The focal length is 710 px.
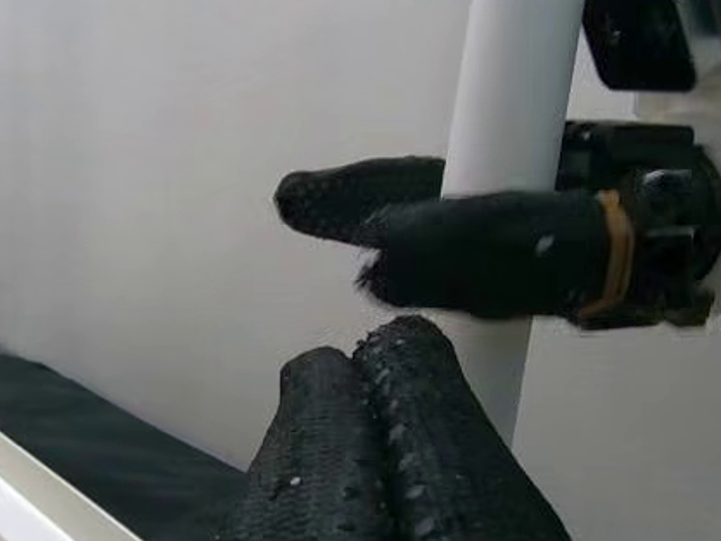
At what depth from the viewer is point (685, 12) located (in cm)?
20.2

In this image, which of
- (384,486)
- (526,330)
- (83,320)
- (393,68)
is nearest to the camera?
(384,486)

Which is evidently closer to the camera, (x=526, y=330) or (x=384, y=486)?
(x=384, y=486)

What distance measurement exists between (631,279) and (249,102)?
0.53 m

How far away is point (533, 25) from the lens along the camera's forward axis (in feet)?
0.58

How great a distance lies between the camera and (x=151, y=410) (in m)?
0.78

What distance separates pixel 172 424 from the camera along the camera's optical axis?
76.2 centimetres

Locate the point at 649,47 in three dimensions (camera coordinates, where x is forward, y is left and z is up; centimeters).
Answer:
(21.6, -8.4, 6.5)

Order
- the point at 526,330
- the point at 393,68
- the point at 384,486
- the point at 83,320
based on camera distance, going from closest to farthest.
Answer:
the point at 384,486 → the point at 526,330 → the point at 393,68 → the point at 83,320

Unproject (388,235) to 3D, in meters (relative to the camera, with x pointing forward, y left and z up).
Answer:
(0.171, -0.006, 0.008)

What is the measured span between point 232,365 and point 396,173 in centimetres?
51.3

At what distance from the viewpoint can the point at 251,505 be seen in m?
0.06

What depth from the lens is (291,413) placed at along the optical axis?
0.252 ft

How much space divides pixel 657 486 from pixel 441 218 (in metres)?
0.39

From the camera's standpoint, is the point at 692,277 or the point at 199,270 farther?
the point at 199,270

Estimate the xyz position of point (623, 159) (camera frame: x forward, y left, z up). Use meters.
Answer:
(0.209, -0.075, 0.031)

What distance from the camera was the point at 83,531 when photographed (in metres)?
0.40

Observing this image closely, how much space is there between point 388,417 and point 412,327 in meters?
0.03

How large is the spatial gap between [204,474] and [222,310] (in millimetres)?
164

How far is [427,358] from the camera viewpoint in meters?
0.09

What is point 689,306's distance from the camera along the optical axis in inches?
8.26

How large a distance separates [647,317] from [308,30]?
1.602 feet
